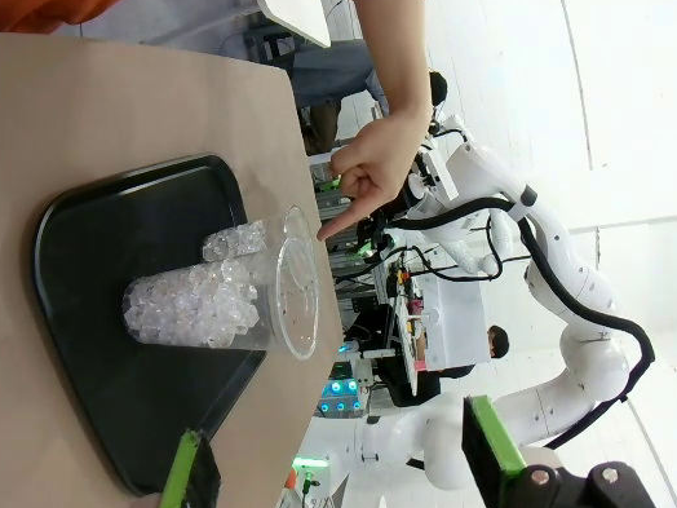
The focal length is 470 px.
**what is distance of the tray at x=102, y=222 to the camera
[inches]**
13.8in.

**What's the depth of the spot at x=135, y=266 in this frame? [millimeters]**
387mm.

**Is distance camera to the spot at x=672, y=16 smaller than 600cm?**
Yep.

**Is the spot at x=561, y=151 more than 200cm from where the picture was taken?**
Yep.

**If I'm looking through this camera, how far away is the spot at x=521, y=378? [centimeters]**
382.3cm.

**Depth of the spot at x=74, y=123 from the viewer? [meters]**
0.324m.

